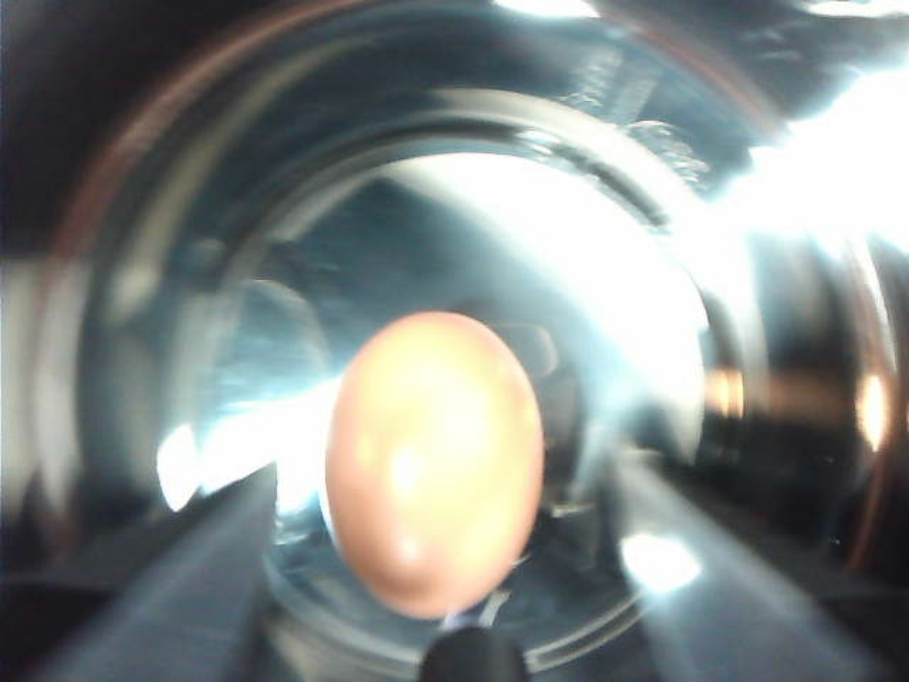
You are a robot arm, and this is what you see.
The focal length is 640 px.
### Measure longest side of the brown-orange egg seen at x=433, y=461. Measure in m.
0.062

